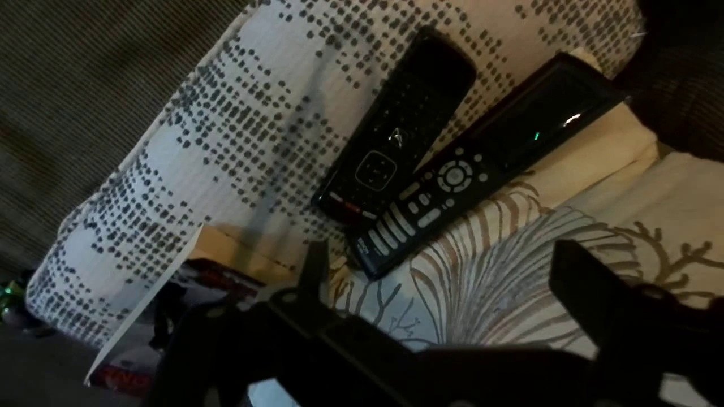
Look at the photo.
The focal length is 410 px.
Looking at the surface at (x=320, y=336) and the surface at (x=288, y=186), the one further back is the surface at (x=288, y=186).
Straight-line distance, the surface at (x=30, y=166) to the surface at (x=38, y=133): four centimetres.
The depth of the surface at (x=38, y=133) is forty-four centimetres.
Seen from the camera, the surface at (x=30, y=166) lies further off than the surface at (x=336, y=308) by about twelve centimetres.
